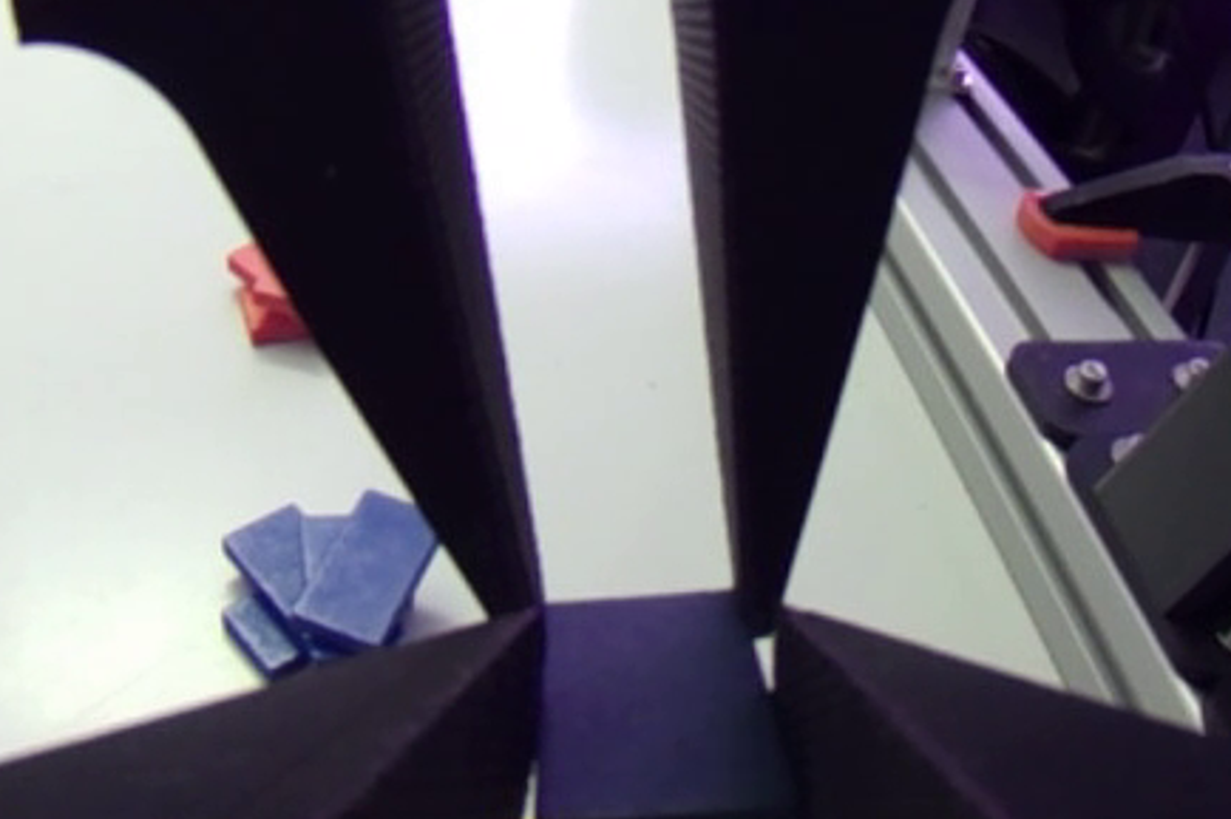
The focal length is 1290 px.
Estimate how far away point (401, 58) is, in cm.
10.1
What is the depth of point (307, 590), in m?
0.27
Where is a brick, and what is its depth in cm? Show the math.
Location: (653, 752)
Opposite edges: (540, 741), (774, 724)
Size in the image = sqrt((774 - 540)^2 + (741 - 724)^2) = 235 px
Physical size ≈ 2.0 cm
Distance from the camera = focal length * physical size / size in the image = 1290 * 2.0 / 235 = 11.0 cm
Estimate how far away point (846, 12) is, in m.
0.10
